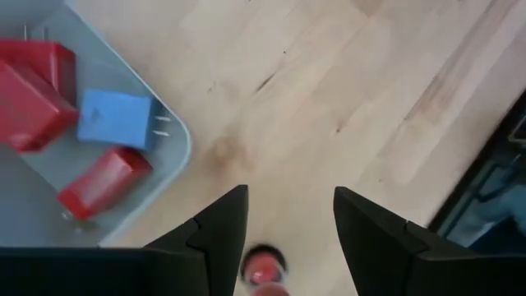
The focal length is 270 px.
(1) If each half of the frame held a separate inventory, which half's inventory, left or right, would contain the grey tray @ (37, 173)? Return JSON.
Solution: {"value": "left"}
(2) Suppose the right side of the image were blacked out. Would the part of the grey tray @ (37, 173) be hidden? Return JSON.
Solution: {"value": "no"}
(3) If the red block @ (39, 114) is the target, is a rightward correction in the camera view the wrong move? Return JSON.
Solution: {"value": "yes"}
(4) Laying a cloth over one half of the frame, right or left, which half leaves the pale-blue block @ (117, 113) covered? Return JSON.
Solution: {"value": "left"}
